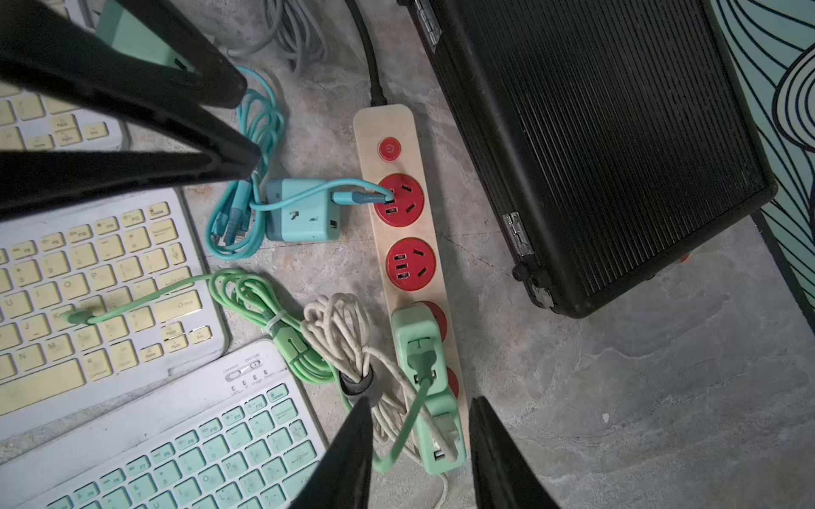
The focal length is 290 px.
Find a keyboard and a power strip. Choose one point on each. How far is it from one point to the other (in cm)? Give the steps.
Keyboard: at (91, 255), depth ≈ 19.9 cm
Power strip: at (386, 124), depth ≈ 21.3 cm
Difference in the image plane ≈ 22.4 cm
Depth difference = 21.3 - 19.9 = 1.4 cm
Distance = √(difference in the image plane² + depth difference²) = √(22.4² + 1.4²) = 22.4 cm
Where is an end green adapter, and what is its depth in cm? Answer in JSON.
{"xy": [417, 334], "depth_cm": 16.0}
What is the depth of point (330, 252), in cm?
23.1
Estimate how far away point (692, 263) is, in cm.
29.3
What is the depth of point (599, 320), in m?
0.273
